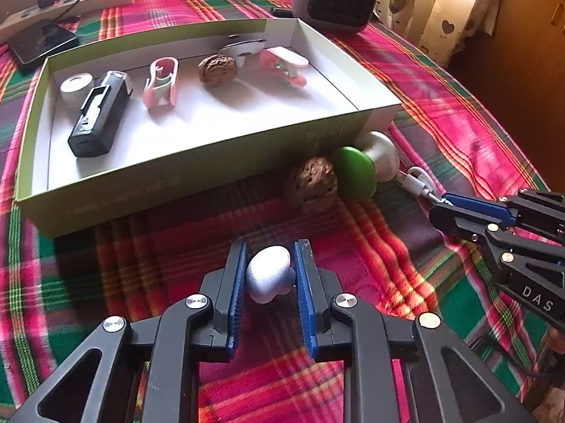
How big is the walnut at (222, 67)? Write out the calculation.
Physical size ≈ 2.9 cm
Edge pixels: (199, 76), (236, 63)
Size in the image = sqrt((236 - 199)^2 + (76 - 63)^2) = 39 px
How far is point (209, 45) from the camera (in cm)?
22.4
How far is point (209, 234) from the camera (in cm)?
13.2
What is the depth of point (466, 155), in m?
0.220
